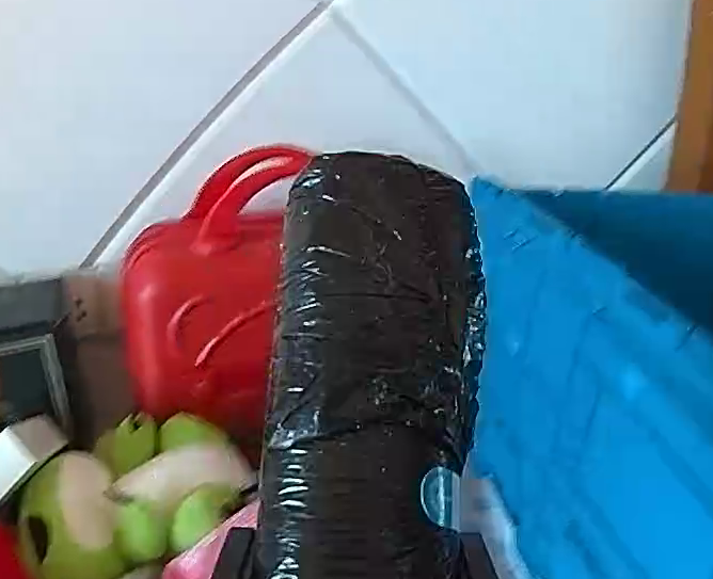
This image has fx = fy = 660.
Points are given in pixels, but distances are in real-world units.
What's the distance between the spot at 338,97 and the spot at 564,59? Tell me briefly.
Roughly 11.0 in.

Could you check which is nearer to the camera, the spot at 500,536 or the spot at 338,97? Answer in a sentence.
The spot at 500,536 is in front.

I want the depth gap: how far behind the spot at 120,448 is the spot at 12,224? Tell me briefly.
Looks like 3.0 in.

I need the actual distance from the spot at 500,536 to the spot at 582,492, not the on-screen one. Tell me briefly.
roughly 6.9 in

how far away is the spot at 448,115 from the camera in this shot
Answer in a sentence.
The depth is 27.7 in.

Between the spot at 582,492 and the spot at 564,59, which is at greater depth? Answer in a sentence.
The spot at 564,59 is the farther one.

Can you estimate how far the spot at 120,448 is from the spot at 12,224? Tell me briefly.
About 10.2 in apart.

